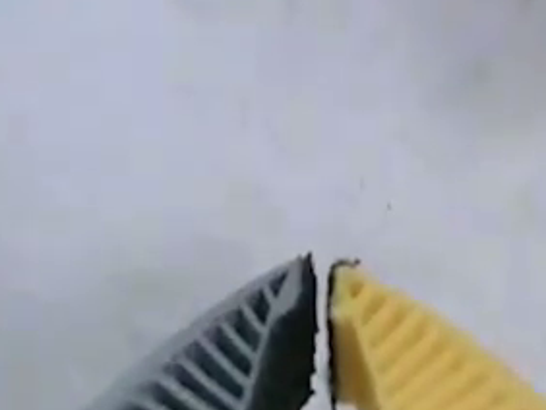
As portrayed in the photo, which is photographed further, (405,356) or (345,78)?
(345,78)

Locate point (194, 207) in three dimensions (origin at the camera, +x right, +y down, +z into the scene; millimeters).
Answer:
(-16, 0, 182)

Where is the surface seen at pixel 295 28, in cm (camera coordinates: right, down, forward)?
(0.5, -3.8, 18.8)

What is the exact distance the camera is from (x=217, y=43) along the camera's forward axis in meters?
0.191

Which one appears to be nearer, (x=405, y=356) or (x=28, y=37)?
(x=405, y=356)

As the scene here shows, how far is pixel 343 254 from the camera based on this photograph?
0.171 m

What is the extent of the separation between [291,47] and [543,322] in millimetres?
77

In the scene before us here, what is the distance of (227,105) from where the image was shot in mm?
186

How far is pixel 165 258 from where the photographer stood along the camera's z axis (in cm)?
18.0

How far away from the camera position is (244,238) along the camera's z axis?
177 millimetres

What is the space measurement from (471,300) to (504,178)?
2.5 centimetres

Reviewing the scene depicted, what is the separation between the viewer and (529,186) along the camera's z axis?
165 millimetres

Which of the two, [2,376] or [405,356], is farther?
[2,376]

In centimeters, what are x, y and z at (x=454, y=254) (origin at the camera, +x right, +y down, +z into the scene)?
(3.5, 1.0, 16.5)

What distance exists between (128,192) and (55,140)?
0.022 m

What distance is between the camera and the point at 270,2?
0.191 m

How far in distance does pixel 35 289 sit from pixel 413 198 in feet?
0.257

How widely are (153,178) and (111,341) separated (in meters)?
0.033

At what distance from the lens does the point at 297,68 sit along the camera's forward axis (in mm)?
185

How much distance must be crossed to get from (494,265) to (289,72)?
0.060 m

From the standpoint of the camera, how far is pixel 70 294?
0.183 m
